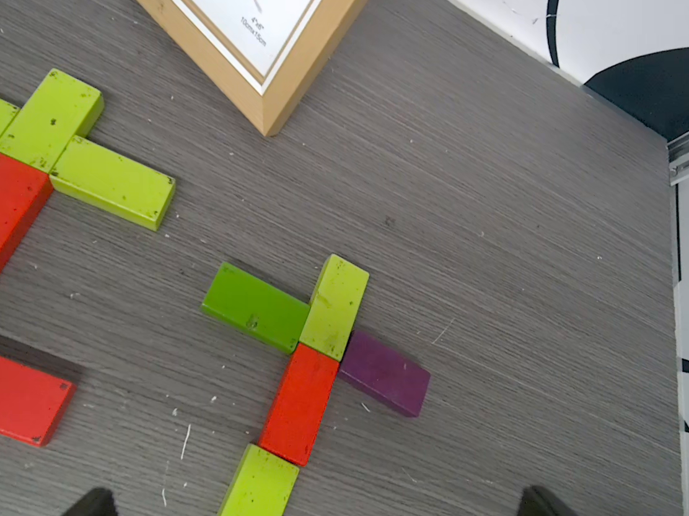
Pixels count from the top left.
### How much jaw opening does the purple block at (373, 365) require? [cm]
3.1

### What's the biggest dimension of the purple block at (373, 365)? [cm]
5.9

### What's the distance from my viewpoint to the purple block at (373, 365)? [cm]
25.9

